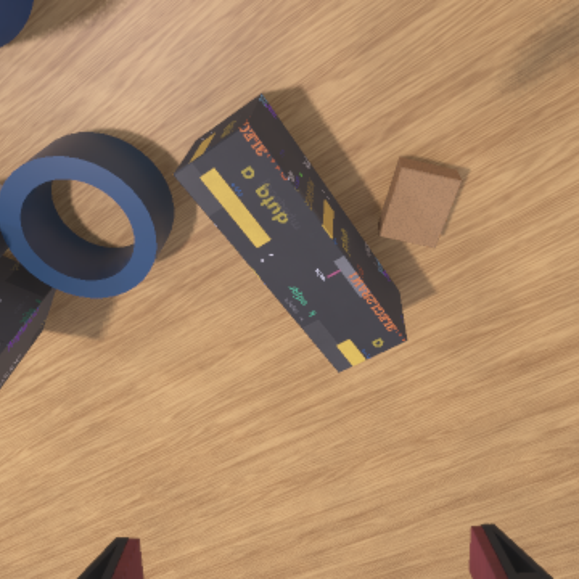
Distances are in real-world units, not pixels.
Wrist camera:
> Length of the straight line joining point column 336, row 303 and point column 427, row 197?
0.094 m.
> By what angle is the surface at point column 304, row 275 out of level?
0 degrees.
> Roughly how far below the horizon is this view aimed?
56 degrees.
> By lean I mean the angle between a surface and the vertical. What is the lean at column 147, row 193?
1 degree.
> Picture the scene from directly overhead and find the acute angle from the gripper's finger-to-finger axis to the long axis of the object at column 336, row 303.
57 degrees.
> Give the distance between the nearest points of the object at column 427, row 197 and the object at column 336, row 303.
0.015 m.
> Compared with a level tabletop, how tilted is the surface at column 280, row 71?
0 degrees.
